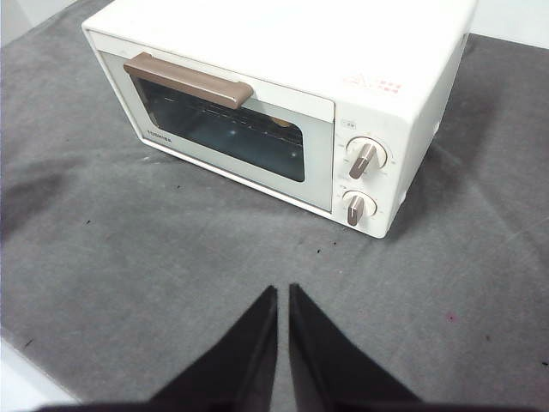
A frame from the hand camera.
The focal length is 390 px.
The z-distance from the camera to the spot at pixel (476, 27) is 26.8 inches.
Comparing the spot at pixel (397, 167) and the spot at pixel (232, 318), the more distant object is the spot at pixel (232, 318).
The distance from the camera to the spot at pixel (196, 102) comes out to 17.9 inches.
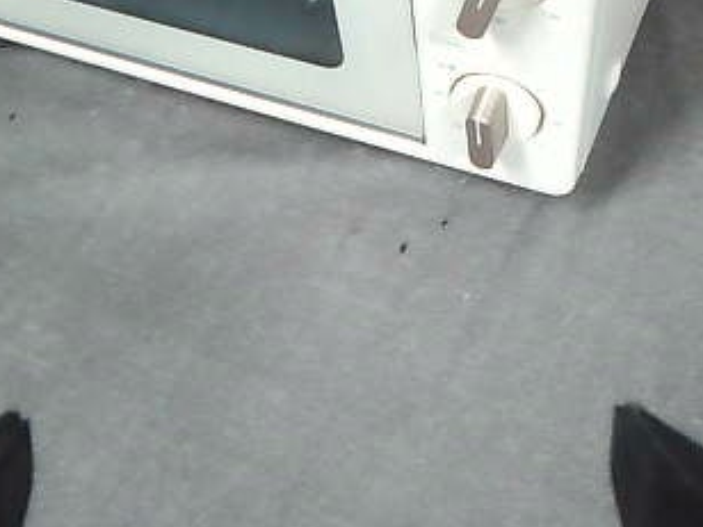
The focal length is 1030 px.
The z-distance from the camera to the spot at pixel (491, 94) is 14.9 inches.
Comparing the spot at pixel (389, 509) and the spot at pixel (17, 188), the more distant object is the spot at pixel (17, 188).
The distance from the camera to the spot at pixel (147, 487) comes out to 16.5 inches.
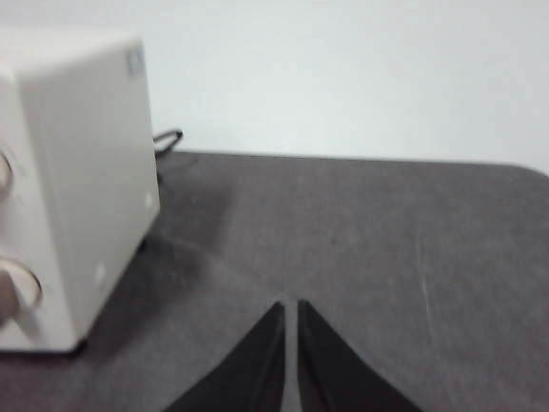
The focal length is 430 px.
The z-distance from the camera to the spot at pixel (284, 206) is 21.6 inches.
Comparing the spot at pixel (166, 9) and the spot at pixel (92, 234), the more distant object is the spot at pixel (166, 9).
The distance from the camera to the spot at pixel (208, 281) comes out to 15.6 inches.
